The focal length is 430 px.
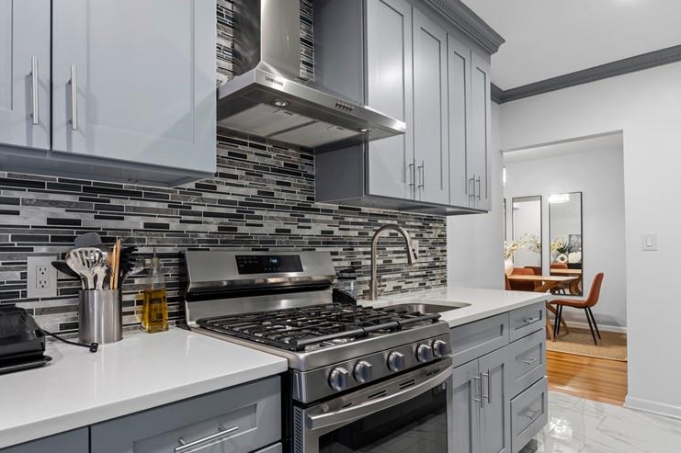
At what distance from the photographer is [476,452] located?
6.41 ft

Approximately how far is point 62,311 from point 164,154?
598 millimetres

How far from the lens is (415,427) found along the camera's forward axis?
1.48m

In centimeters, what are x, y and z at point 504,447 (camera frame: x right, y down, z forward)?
(79, 110, 221)

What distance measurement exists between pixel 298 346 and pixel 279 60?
1193mm

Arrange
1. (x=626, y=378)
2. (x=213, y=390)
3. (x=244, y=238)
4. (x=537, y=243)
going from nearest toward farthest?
(x=213, y=390)
(x=244, y=238)
(x=626, y=378)
(x=537, y=243)

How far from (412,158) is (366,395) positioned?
136cm

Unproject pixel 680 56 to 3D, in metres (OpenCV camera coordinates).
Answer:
(2.41, -1.21, 3.52)

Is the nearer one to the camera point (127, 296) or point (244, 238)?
point (127, 296)

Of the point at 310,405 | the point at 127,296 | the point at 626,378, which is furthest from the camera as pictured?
the point at 626,378

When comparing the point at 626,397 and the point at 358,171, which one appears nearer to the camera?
the point at 358,171

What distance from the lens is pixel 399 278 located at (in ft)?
9.02

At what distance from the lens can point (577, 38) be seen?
3274 mm

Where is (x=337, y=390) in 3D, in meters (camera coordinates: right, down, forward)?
(-0.01, 0.45, 1.17)

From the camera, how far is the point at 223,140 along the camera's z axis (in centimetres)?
178

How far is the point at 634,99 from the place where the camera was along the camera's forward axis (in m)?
3.71

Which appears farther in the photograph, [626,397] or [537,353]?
[626,397]

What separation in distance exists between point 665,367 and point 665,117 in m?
1.85

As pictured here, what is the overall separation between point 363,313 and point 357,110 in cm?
78

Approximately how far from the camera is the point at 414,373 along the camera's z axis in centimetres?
146

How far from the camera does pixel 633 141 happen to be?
369 centimetres

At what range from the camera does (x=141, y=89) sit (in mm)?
1167

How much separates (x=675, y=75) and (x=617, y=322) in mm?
4089
